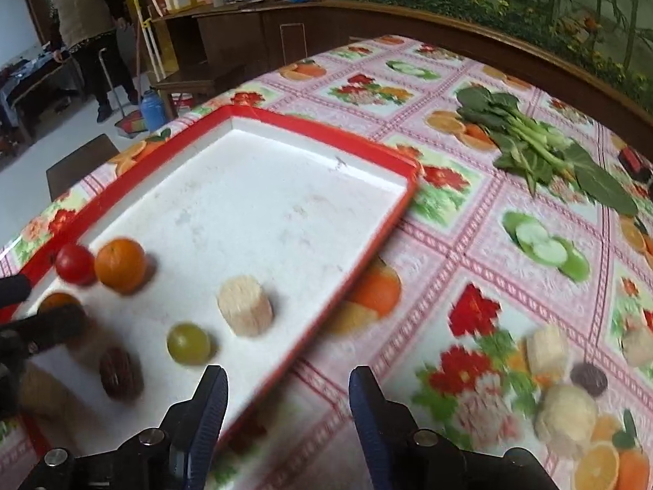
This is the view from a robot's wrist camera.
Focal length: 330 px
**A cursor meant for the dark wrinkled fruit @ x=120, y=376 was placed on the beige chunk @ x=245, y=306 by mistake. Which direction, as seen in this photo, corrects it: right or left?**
left

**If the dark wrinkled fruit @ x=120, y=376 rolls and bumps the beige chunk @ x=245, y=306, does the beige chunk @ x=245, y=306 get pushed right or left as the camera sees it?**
right

